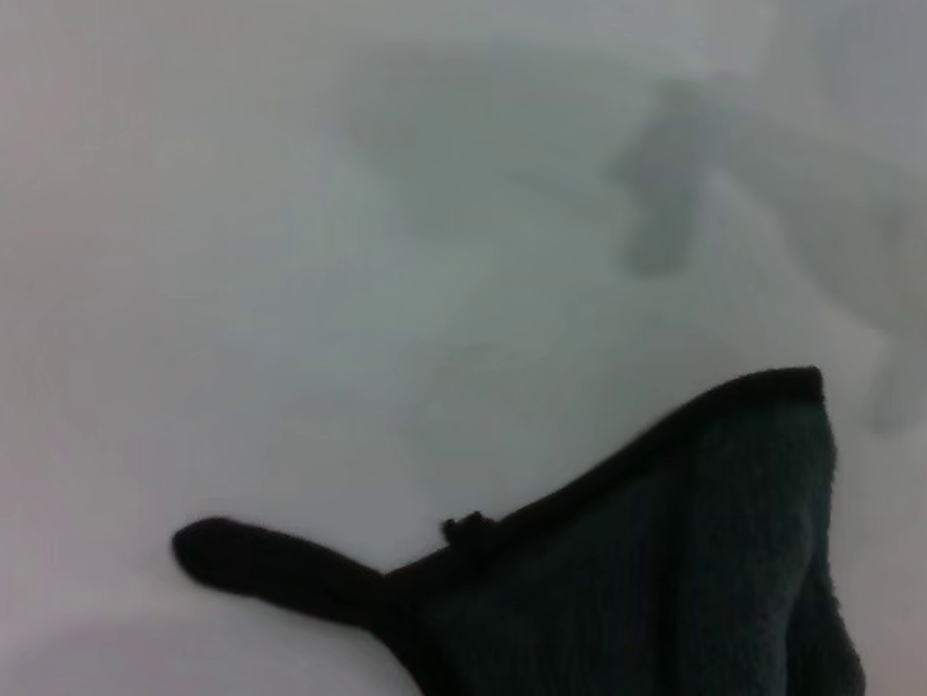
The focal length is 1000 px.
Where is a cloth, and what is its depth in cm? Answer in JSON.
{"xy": [665, 573], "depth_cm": 21.4}
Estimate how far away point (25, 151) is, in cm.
26.0
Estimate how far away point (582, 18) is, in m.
0.30
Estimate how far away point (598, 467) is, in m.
0.23
